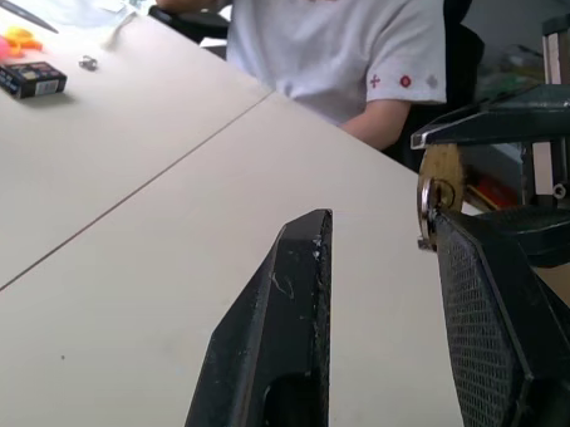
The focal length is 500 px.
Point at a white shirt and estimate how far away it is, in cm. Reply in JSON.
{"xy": [340, 30], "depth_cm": 86.0}
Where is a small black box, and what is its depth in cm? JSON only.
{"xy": [25, 81], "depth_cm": 40.0}
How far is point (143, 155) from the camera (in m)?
0.42
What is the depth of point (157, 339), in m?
0.28
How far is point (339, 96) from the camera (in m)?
0.89
